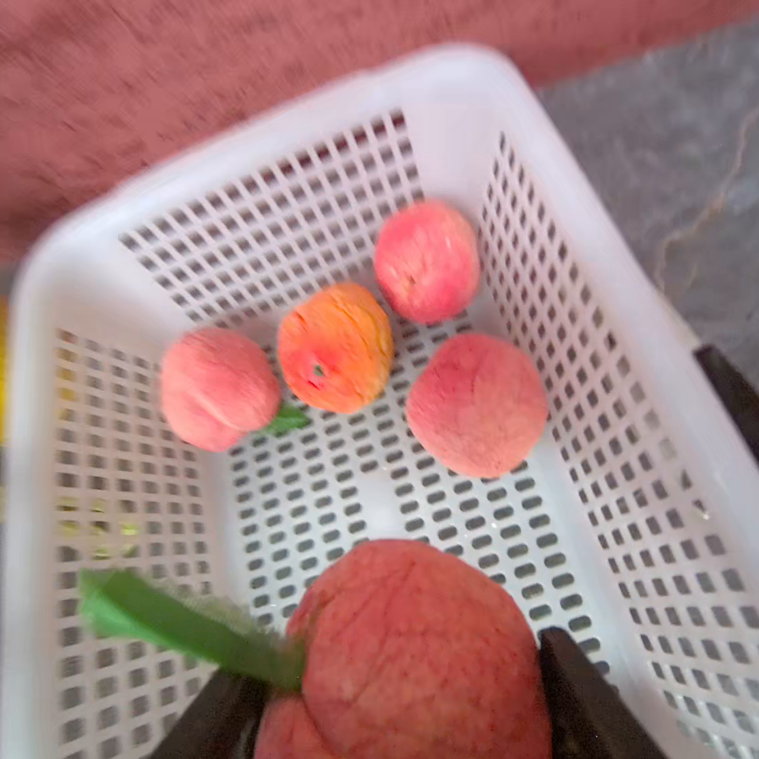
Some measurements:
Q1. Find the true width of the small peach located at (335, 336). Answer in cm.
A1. 6.3

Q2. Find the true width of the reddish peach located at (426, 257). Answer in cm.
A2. 5.6

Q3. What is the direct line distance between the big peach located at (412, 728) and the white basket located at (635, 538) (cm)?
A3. 15.9

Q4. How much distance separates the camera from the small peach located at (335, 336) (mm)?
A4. 232

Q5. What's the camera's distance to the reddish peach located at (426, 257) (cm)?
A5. 24.3

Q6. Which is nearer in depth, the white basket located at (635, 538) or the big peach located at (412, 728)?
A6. big peach

